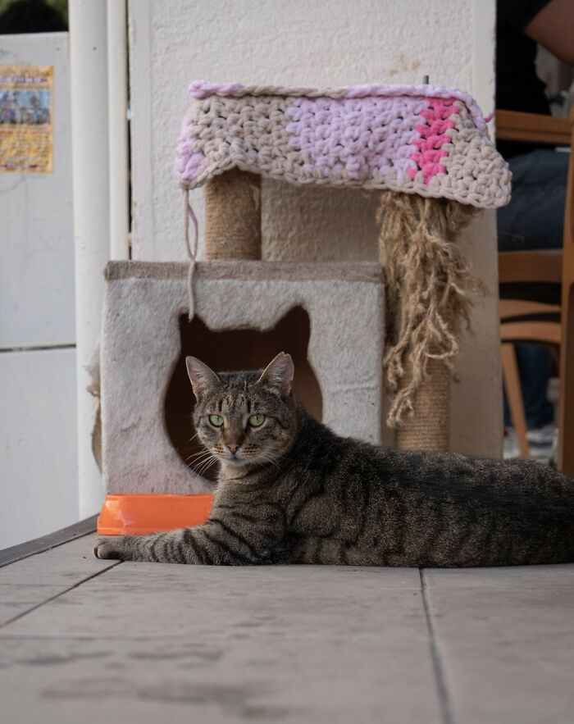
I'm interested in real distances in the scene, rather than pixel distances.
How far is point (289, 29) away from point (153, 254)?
0.83 m

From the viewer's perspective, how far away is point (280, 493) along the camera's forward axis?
198cm

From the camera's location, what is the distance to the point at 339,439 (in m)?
2.10

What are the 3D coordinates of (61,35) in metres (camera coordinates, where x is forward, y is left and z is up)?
(3.50, 0.87, 1.26)

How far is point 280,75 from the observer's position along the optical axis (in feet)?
9.40

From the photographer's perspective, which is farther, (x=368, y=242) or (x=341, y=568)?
(x=368, y=242)

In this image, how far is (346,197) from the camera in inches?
113

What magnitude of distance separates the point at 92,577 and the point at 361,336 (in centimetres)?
110

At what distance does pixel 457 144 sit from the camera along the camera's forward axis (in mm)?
2436

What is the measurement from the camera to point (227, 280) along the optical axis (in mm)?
2471

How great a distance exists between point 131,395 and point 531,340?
1946 mm

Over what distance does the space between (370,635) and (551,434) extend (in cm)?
502

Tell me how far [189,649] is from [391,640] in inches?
9.9

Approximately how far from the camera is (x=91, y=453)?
3055 mm

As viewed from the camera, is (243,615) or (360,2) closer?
(243,615)

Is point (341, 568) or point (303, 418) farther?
point (303, 418)

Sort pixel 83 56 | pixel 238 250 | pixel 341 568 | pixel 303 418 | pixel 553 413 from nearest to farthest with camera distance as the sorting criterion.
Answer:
pixel 341 568, pixel 303 418, pixel 238 250, pixel 83 56, pixel 553 413

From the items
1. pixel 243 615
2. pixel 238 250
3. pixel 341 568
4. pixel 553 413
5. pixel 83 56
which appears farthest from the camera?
pixel 553 413

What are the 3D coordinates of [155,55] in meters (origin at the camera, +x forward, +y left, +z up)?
(2.89, 0.42, 0.97)

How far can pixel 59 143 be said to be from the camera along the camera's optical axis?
3.54m

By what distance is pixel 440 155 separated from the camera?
2.44m

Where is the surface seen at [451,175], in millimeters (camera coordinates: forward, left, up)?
(2426, -439, 497)

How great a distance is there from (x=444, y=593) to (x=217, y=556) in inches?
22.0
